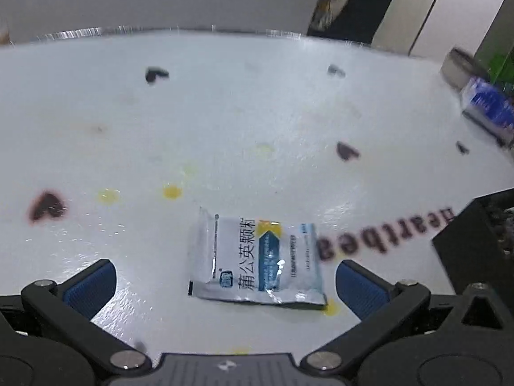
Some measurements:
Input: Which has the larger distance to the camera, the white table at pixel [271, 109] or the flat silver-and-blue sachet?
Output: The white table
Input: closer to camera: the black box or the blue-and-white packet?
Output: The black box
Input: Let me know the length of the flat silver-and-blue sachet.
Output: 9.6 cm
